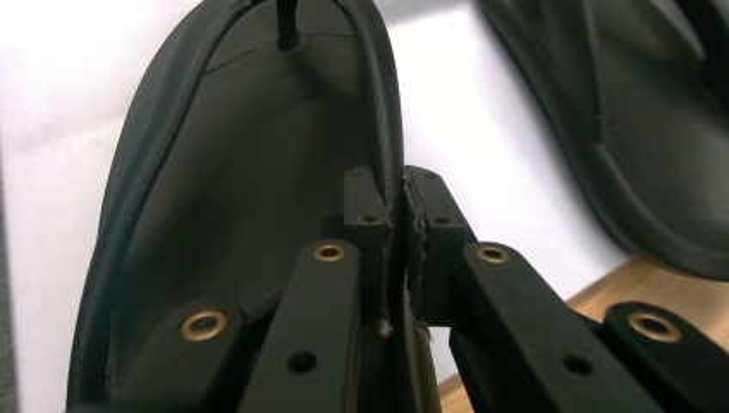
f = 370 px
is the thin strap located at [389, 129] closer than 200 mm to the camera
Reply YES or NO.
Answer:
YES.
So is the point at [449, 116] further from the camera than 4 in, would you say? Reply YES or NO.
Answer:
YES.
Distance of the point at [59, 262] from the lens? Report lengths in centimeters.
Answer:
Around 16.8 cm.
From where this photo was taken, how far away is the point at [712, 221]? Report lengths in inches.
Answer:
Around 6.9 in.
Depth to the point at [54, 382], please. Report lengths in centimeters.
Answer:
Around 14.4 cm.
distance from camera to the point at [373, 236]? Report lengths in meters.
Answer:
Around 0.084 m.
